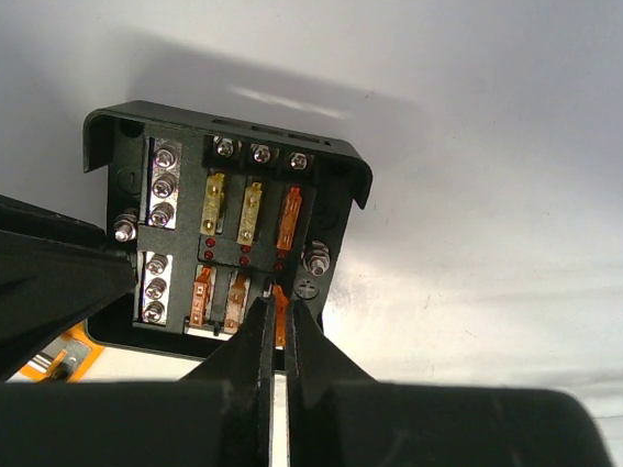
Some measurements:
Is the target, the silver stud nut seen at x=315, y=258, left or right of where the fingers are? Answer in a sentence. -> I'm going with right.
